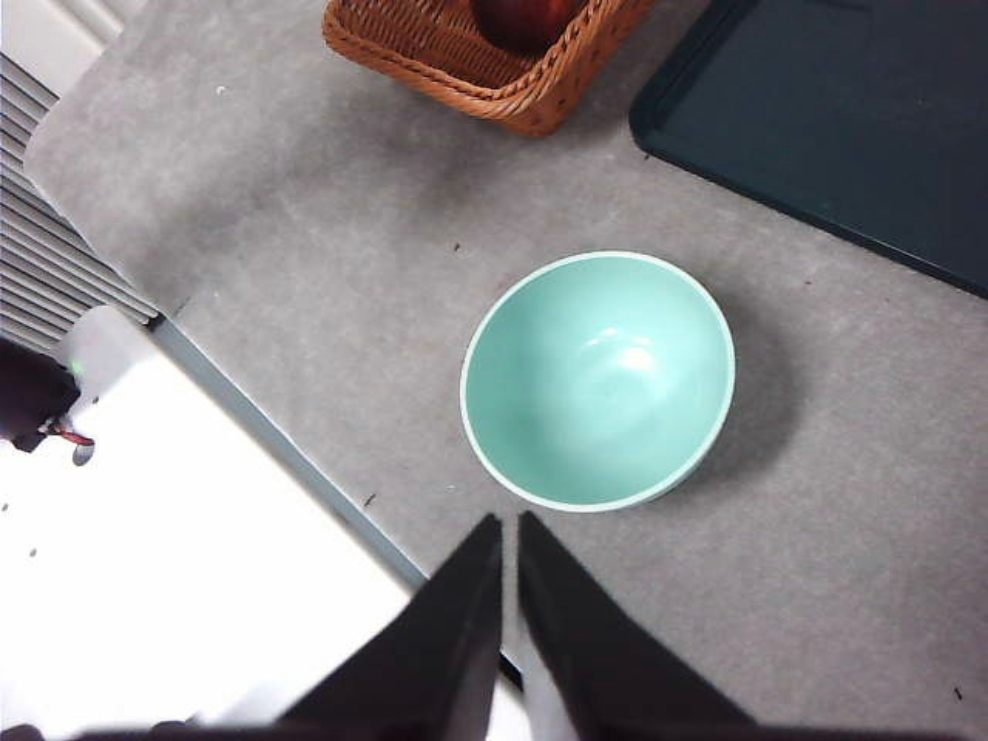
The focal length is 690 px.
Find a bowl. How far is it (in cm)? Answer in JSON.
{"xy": [598, 374], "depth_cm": 35.1}
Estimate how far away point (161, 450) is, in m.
0.442
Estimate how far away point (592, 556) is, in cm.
32.4
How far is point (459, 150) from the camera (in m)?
0.450
